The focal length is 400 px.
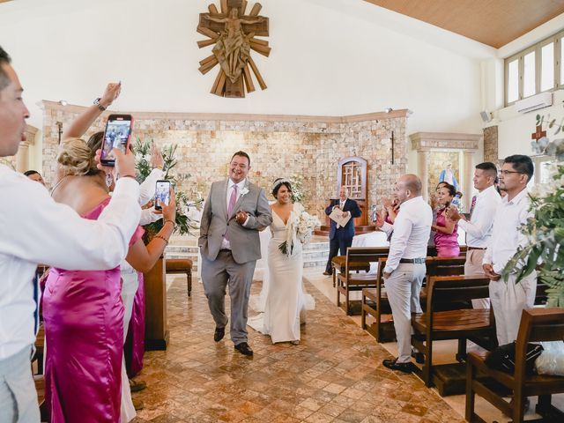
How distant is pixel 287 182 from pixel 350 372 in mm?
2160

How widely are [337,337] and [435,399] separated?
1568 mm

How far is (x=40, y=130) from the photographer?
12.1 meters

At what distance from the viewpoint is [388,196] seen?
40.5 feet

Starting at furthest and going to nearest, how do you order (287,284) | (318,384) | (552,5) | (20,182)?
(552,5) → (287,284) → (318,384) → (20,182)

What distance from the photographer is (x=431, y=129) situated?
13.4m

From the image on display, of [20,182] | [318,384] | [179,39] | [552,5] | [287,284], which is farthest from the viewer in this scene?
[179,39]

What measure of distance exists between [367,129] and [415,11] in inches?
149

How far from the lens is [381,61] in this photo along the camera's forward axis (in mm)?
13125

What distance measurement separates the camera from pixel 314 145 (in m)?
13.6

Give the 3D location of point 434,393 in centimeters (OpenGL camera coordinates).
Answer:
(120, -143, -319)

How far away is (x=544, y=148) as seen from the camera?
1599 millimetres

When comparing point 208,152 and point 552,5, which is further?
point 208,152

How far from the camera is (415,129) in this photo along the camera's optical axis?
13383mm

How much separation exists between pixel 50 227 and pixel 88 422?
4.38ft

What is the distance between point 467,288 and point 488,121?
1171cm

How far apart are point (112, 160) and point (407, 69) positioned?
13331 millimetres

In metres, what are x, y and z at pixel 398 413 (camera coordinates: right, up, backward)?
(0.82, -1.43, -2.86)

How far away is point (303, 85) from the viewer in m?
13.0

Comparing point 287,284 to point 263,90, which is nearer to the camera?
point 287,284

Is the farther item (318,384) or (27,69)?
(27,69)

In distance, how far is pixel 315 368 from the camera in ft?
12.0

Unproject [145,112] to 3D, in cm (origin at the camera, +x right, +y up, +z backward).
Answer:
(-414, 301, -1230)
